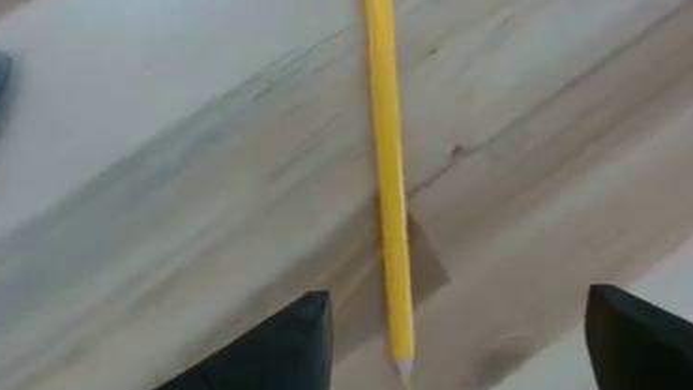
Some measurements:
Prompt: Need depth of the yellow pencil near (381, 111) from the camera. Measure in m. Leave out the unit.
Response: 0.179

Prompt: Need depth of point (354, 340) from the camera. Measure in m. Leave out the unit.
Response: 0.193

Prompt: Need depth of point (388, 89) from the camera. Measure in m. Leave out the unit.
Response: 0.178

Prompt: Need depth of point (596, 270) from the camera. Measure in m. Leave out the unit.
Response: 0.206

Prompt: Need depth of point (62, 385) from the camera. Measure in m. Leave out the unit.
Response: 0.178

